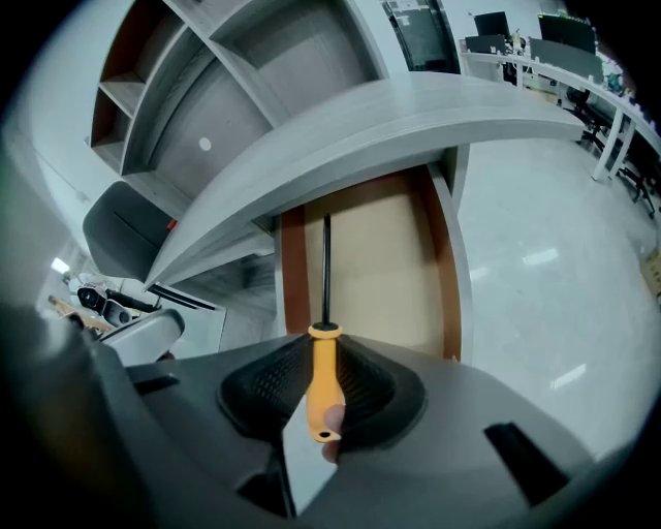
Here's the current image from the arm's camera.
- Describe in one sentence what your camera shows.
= A gripper holds a yellow-orange-handled screwdriver in front of an open drawer under a grey curved-looking desktop, with shelves on the left and office desks with monitors in the background.
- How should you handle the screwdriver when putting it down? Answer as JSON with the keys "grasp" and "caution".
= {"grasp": "Hold it firmly by the handle", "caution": "Lower it gently and keep the tip from scratching surfaces or pointing at people"}
- the depth at the open brown-sided wooden drawer @ column 384, row 271 (millimetres)? Digits only.
= 187
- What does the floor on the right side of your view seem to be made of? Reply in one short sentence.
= It looks like smooth, glossy tile or a similar polished material.
